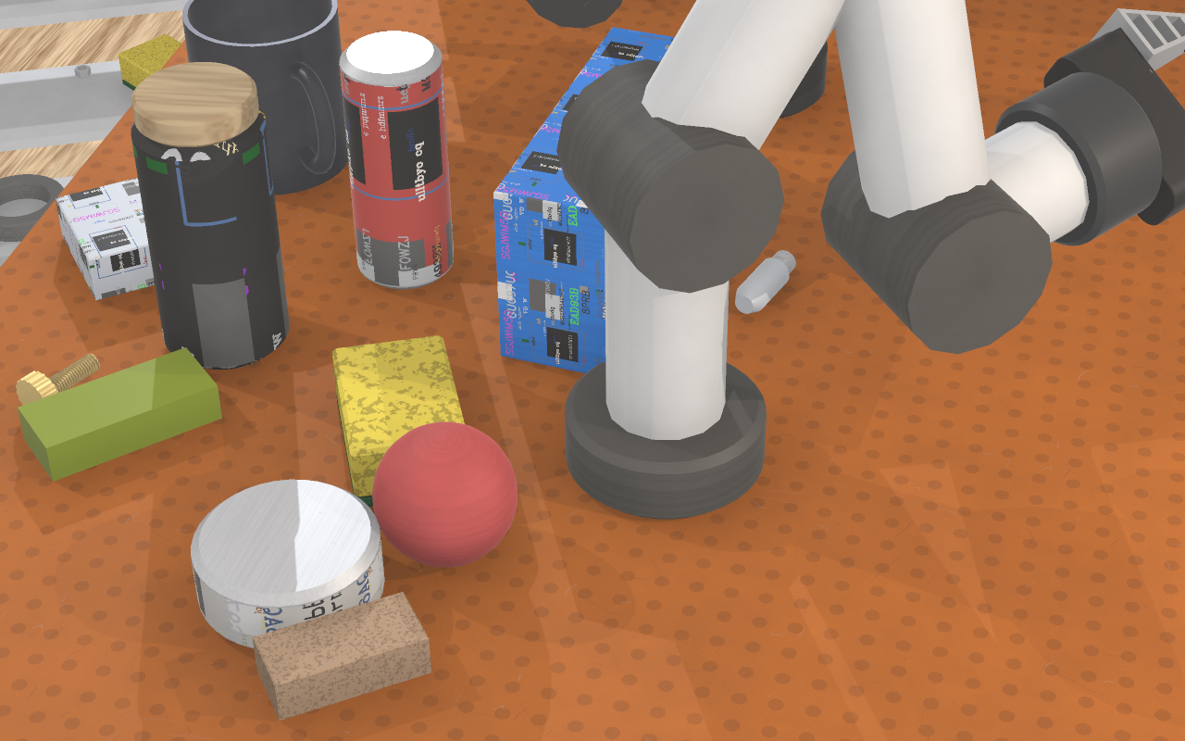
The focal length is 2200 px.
How far away does the can at (398, 158) sit from the point where this was shot (centimetres)? No need to be exact. 114 cm
Give me the depth of the jar at (210, 213). (in centimetres) No need to be exact. 108 cm
Depth to the mug at (281, 77), please. (in centimetres) No need to be exact. 123 cm
What's the camera depth reading for pixel (408, 241) (centimetres)? No need to be exact. 118 cm
Camera distance of the bolt at (56, 383) (centimetres)? No need to be exact. 111 cm
How much distance lies between the jar at (210, 213) and the can at (398, 158), point to point (centimetres)? No need to be exact. 11 cm
